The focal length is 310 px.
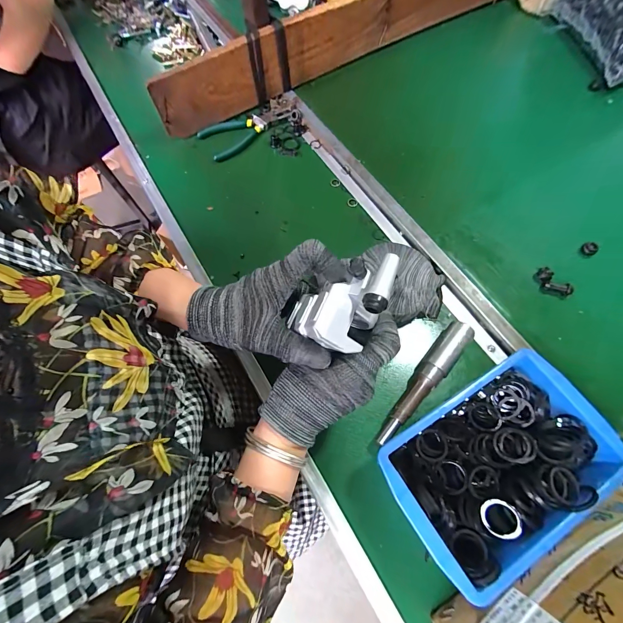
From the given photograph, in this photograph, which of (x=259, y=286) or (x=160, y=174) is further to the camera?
(x=160, y=174)

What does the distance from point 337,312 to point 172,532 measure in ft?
0.635

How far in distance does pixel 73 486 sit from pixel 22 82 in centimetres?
92.4

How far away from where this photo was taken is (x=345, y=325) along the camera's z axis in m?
0.232

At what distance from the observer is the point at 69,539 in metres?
0.146

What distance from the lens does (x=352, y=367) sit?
24.0 cm

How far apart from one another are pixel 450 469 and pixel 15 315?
374mm

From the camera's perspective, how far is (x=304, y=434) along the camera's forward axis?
24.9 centimetres

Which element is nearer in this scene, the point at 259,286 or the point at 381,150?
the point at 259,286

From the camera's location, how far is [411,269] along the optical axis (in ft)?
1.286

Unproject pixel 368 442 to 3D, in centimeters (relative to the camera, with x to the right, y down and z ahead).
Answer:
(6.4, 14.9, 33.9)

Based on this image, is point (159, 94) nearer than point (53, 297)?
No

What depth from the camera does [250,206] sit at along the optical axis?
472 mm

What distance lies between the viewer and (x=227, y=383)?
0.408 metres

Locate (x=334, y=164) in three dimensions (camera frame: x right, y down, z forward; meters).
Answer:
(0.036, -0.233, 0.502)

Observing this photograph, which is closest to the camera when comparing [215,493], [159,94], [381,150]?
[215,493]

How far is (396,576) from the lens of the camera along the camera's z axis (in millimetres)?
287

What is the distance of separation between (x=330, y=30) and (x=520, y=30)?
16.44 inches

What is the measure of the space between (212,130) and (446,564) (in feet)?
2.116

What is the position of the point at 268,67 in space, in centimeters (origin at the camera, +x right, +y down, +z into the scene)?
(-7.0, -39.6, 51.9)

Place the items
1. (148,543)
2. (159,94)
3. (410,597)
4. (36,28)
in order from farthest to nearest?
(36,28) → (159,94) → (410,597) → (148,543)

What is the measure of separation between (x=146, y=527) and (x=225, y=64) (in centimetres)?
58.6

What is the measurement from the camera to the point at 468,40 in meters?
0.627
